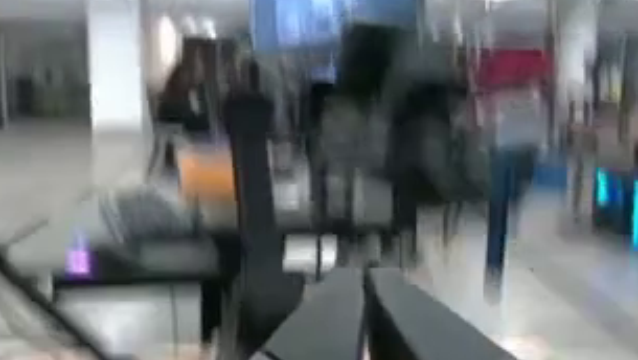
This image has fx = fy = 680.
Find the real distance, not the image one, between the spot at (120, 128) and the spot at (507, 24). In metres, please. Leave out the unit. 3.05
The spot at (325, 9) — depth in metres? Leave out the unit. 1.33
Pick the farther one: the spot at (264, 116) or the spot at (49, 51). spot at (49, 51)
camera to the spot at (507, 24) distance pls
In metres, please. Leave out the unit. 5.15
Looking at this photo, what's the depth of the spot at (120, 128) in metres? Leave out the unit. 5.20
